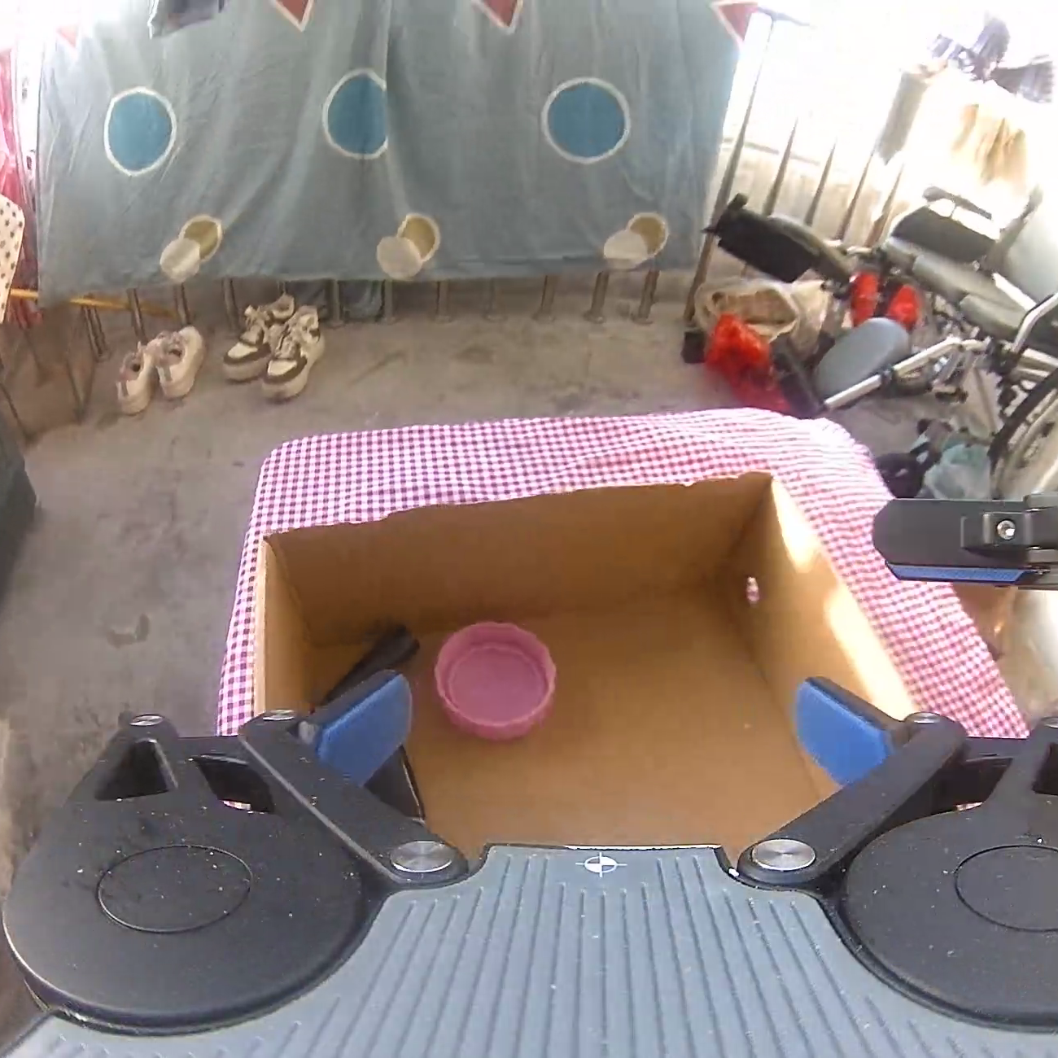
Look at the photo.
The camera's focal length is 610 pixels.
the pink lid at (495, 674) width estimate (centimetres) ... 7
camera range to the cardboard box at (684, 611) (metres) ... 0.42
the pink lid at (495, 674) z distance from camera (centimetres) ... 35
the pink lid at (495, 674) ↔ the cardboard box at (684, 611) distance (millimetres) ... 139
